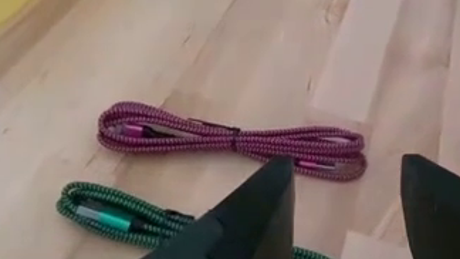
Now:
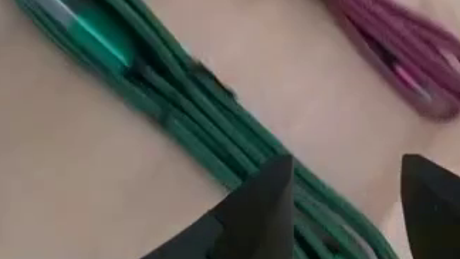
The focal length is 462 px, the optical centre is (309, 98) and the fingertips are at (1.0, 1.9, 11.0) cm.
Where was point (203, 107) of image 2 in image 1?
[178, 229]
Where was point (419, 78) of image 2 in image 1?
[318, 160]
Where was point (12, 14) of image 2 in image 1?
[80, 231]
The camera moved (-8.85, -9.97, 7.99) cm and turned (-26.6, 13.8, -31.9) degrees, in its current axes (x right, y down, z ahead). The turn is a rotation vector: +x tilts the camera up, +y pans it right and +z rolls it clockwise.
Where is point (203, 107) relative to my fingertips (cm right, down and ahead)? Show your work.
In image 1: (178, 229)
Lens distortion: small
With the camera's turn undone = (178, 229) rotated by (26.6, -13.8, 31.9) degrees = (52, -113)
Shift in y = -113 - 107 = -220 px
Pixels from centre = -113 - 98 = -211 px
Depth = (focal length * move down - pixels from centre * move ahead) / shift = (462 * (-9.97) - (-211) * 7.99) / (-220) = (-4606.14 - (-1685.89)) / (-220) = -2920.25 / (-220) = 13.3 cm
Right of the camera = (x - centre x) * depth / focal length = (203 - 309) * 13.3 / 462 = -3.1 cm
Down from the camera = (y - centre y) * depth / focal length = (107 - 98) * 13.3 / 462 = 0.3 cm
Offset = (right, down, depth) - fingertips = (-3.1, 0.3, 13.3) - (1.0, 1.9, 11.0) = (-4.1, -1.6, 2.3) cm
Between the fingers? no
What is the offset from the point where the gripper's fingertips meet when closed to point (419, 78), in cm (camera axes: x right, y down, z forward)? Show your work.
In image 1: (318, 160)
Lens distortion: small
With the camera's turn undone = (318, 160) rotated by (26.6, -13.8, 31.9) degrees = (232, -89)
Shift in x = 232 - 419 = -187 px
Pixels from centre = 232 - 309 = -77 px
Depth = (focal length * move right - pixels from centre * move ahead) / shift = (462 * (-8.85) - (-77) * 7.99) / (-187) = (-4088.7 - (-615.23)) / (-187) = -3473.47 / (-187) = 18.6 cm
Right of the camera = (x - centre x) * depth / focal length = (419 - 309) * 18.6 / 462 = 4.4 cm
Down from the camera = (y - centre y) * depth / focal length = (78 - 98) * 18.6 / 462 = -0.8 cm
Offset = (right, down, depth) - fingertips = (4.4, -0.8, 18.6) - (1.0, 1.9, 11.0) = (3.4, -2.7, 7.6) cm
Between the fingers? no
